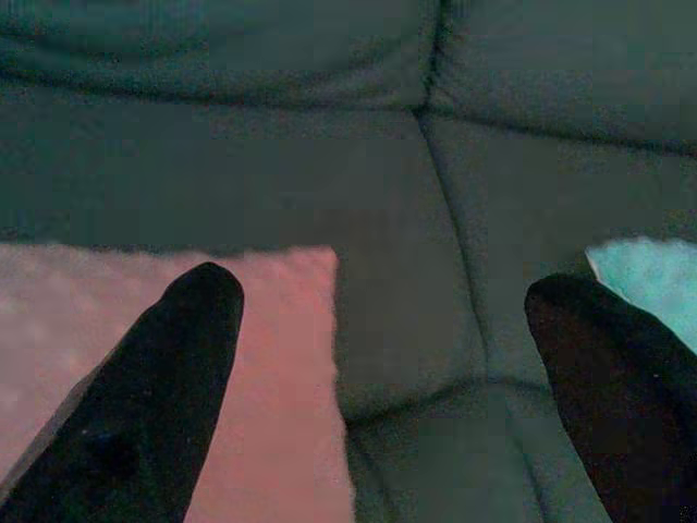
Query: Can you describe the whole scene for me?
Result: I'm looking at a dark grey padded surface with seams, which looks like a sofa. A soft pink fabric item lies on the left, and part of a pale teal one shows at the right edge. My two dark gripper fingers reach in from the lower corners.
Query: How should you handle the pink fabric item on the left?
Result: Pinch an edge gently and lift.
Query: Find how much deeper the point at x=644, y=277 is than the point at x=187, y=253 in this image. Use mm.
Result: ~63 mm.
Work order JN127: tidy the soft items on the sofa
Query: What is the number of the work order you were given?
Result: The work order number is JN127.
Query: distance from the point at x=405, y=304 to the pale teal cushion @ x=642, y=272? Use mm.
Result: ~190 mm.
Query: Determine whether the pale teal cushion @ x=642, y=272 is positioned at a distance of less than 500 mm from the camera. True or false?
Result: True.
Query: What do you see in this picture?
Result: Two dark gripper fingers are in front of a grey, sofa-like surface with a pink fabric item and a pale teal one on it.
